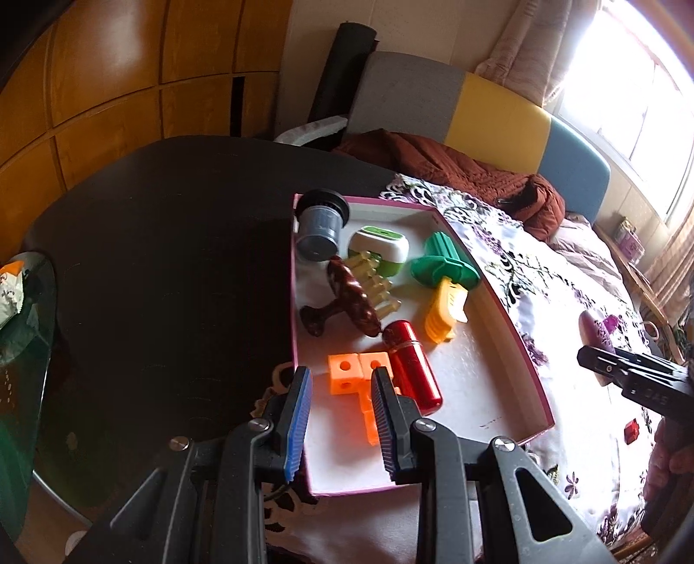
the spot at pixel (513,311) z distance from camera = 0.280 m
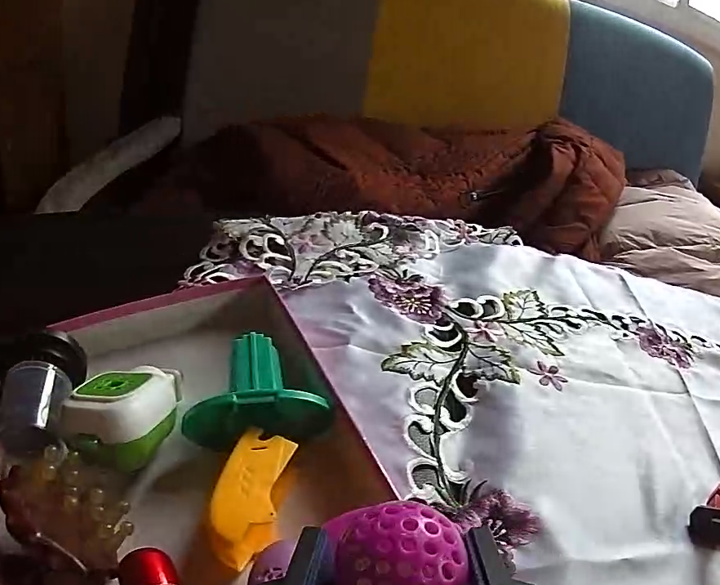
the spot at pixel (393,34) z distance from camera = 0.906 m
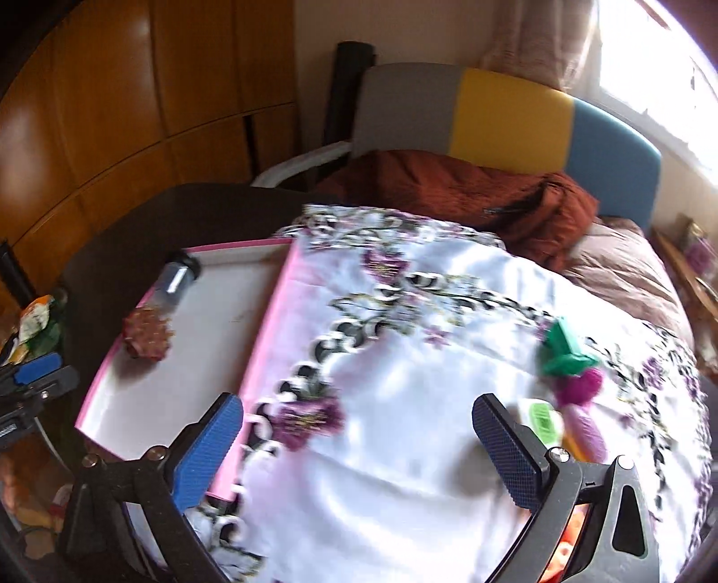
the spot at pixel (365,315) z distance from camera = 0.291 m
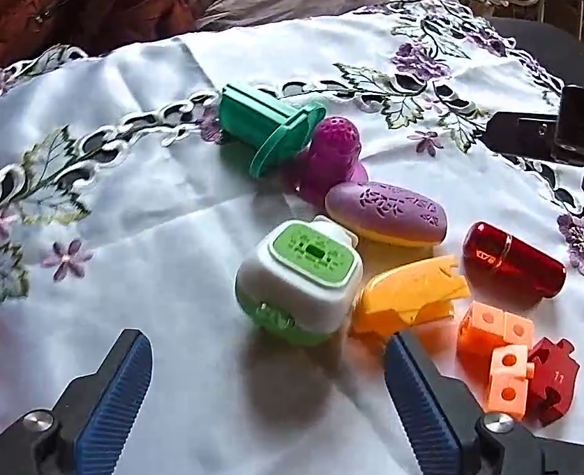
the spot at pixel (195,471) z distance from camera = 0.163 m
